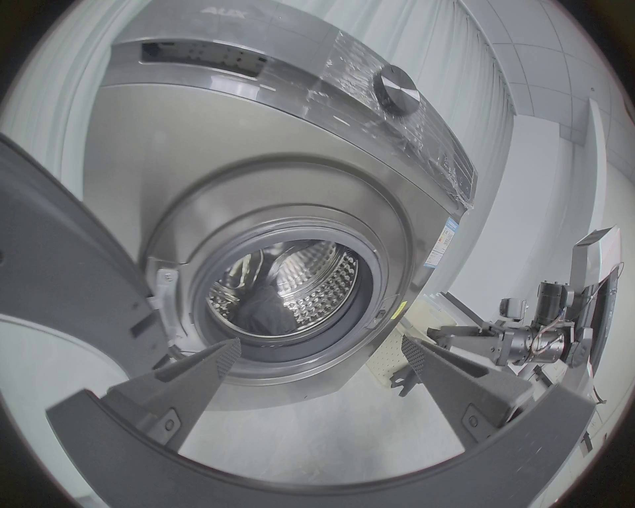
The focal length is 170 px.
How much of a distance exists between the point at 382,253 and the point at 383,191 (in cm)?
10.4

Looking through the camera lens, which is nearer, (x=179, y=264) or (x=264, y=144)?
(x=264, y=144)

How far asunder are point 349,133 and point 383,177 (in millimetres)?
68

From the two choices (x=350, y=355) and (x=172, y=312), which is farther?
(x=350, y=355)

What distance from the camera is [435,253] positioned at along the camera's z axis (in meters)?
0.316

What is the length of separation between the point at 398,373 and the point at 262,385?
54.0cm

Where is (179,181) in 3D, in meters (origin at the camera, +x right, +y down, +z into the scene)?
(-0.122, -0.064, 0.120)

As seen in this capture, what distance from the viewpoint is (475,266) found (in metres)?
1.717

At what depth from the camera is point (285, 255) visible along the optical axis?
523 millimetres

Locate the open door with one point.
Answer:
(59, 265)

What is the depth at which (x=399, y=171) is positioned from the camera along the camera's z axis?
0.622 feet

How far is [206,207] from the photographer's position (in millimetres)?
147

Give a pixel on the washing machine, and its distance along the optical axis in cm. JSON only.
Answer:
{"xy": [265, 171], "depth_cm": 15.1}

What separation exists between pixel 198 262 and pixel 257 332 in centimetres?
27.6

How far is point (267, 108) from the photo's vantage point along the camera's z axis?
11.5 centimetres

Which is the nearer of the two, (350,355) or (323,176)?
(323,176)

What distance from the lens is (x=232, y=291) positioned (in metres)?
0.518

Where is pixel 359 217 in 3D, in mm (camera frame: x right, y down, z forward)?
(55, -47, 218)

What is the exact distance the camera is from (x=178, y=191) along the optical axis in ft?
0.407
